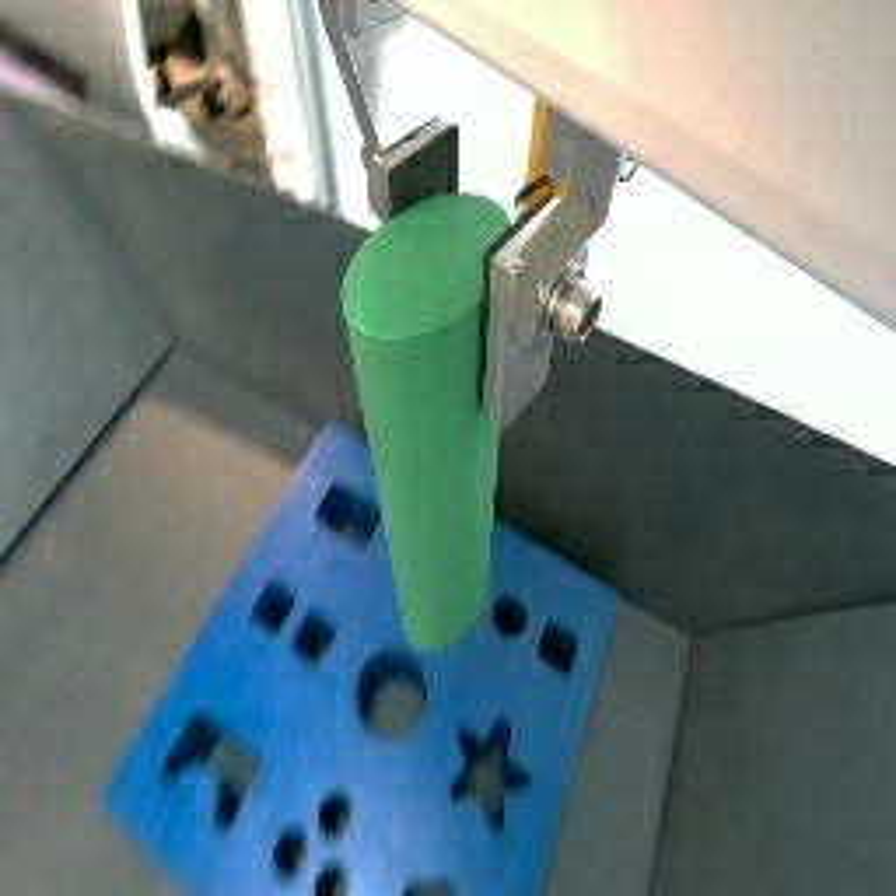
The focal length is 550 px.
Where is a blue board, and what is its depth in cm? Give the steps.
Pixel: (299, 743)
Endpoints: (208, 624), (550, 829)
Span in the image = √((550 - 208)² + (829 - 624)²) = 399 px
Physical span ≈ 22.5 cm
Depth = focal length × physical span / span in the image = 550 × 22.5 / 399 = 31.0 cm
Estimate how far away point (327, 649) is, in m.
0.366
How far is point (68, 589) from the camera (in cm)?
41.0
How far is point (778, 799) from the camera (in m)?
0.299
